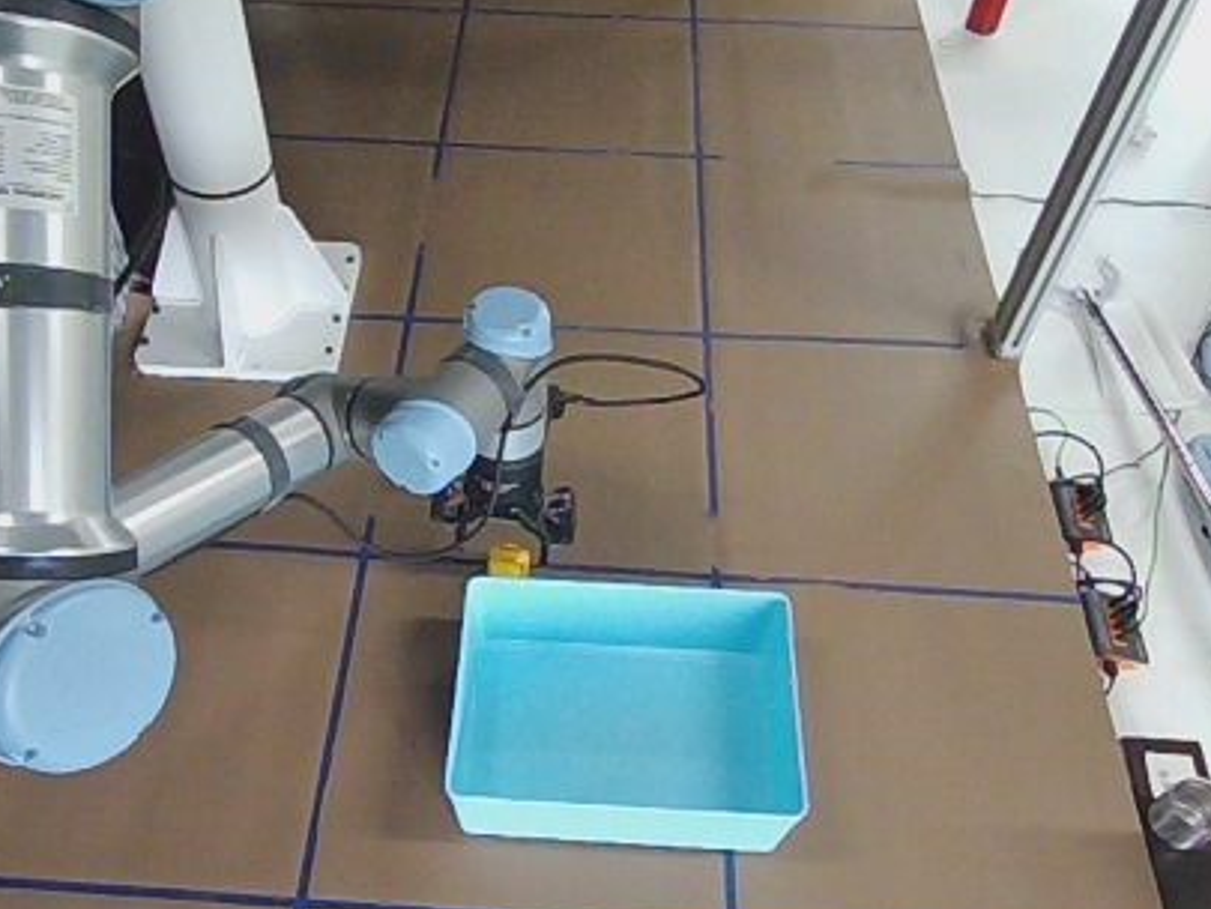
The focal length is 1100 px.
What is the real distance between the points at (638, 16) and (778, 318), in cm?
80.6
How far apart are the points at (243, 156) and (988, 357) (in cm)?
96.0
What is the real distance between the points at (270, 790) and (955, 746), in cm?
68.8
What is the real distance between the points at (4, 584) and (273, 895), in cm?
51.3
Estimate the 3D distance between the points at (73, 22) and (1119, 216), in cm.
174.5
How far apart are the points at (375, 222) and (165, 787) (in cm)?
90.6
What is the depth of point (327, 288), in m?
1.46
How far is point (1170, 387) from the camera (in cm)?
152.1
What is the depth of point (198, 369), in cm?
141.3
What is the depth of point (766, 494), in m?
1.31
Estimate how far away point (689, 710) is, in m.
1.13
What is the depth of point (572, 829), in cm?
103.8
